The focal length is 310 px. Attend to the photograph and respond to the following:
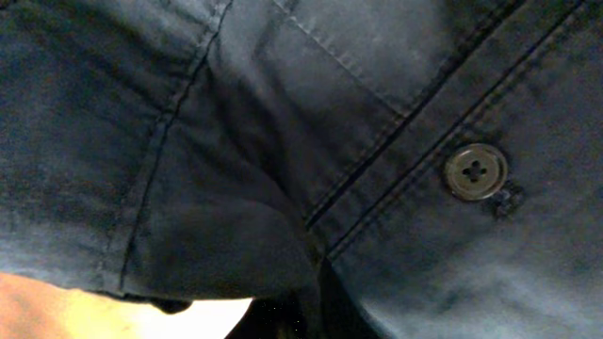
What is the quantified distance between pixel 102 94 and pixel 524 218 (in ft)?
0.490

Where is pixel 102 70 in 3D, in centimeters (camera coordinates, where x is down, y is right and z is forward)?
(-3.5, -7.1, 10.9)

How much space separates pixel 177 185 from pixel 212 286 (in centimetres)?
3.7

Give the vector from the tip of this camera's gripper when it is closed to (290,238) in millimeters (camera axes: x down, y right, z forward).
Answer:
(-12, -2, 2)

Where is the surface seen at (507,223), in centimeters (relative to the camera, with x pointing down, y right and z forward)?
(1.8, 6.7, 9.7)

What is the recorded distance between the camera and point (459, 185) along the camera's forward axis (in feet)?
0.310

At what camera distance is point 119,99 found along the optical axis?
110 millimetres

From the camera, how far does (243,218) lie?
0.102 metres

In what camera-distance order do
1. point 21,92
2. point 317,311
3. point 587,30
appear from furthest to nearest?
1. point 21,92
2. point 587,30
3. point 317,311

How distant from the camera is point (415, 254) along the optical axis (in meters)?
0.099

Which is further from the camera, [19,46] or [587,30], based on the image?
[19,46]

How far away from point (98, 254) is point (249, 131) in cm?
6.9

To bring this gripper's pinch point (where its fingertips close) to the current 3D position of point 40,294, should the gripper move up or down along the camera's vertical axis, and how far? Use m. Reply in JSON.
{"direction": "down", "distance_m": 0.027}

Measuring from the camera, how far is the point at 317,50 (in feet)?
0.310

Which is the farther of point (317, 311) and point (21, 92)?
point (21, 92)

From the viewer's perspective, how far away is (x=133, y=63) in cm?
10.6

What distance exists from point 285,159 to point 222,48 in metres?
0.042

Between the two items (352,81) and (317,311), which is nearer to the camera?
(317,311)

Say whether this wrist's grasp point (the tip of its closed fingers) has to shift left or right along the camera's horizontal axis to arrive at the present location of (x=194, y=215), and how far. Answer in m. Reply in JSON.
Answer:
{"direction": "left", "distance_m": 0.035}

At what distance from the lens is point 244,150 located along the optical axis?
0.350 ft

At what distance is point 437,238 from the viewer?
3.88 inches

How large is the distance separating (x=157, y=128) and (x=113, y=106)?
0.019 metres

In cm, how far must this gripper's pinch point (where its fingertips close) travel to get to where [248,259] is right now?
1.7

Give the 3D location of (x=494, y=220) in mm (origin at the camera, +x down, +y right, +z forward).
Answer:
(17, 63, 97)

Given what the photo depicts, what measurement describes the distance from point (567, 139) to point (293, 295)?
0.088m

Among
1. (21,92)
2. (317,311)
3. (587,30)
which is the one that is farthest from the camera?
(21,92)

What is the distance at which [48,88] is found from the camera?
0.110 m
